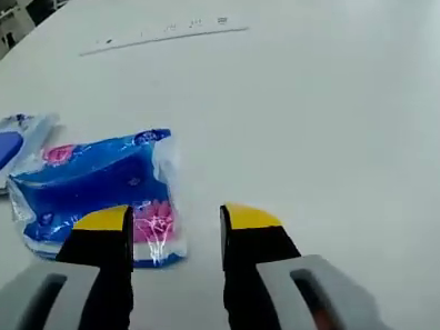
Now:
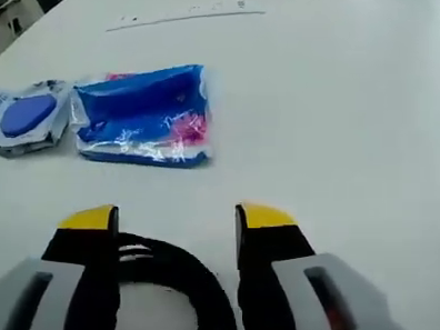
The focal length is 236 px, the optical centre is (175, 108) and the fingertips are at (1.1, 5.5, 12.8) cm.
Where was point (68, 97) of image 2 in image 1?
[32, 136]
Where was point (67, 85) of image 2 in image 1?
[34, 120]
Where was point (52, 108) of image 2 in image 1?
[19, 147]
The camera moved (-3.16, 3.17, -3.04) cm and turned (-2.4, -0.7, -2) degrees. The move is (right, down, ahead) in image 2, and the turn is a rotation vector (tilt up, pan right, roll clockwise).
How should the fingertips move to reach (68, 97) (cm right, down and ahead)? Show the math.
Match in image 1: (32, 136)
Lens distortion: too large to triangulate
Depth by eye ≈ 26.7 cm
Right of the camera ≈ -13.0 cm
Down from the camera ≈ -1.4 cm
Offset = (right, down, depth) - fingertips = (-13.0, -1.4, 26.7) - (1.1, 5.5, 12.8) = (-14.1, -6.9, 13.9) cm
Between the fingers? no
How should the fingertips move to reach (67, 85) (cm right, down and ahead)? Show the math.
Match in image 1: (34, 120)
Lens distortion: too large to triangulate
Depth by eye ≈ 29.9 cm
Right of the camera ≈ -14.8 cm
Down from the camera ≈ -3.3 cm
Offset = (right, down, depth) - fingertips = (-14.8, -3.3, 29.9) - (1.1, 5.5, 12.8) = (-15.9, -8.8, 17.1) cm
Between the fingers? no
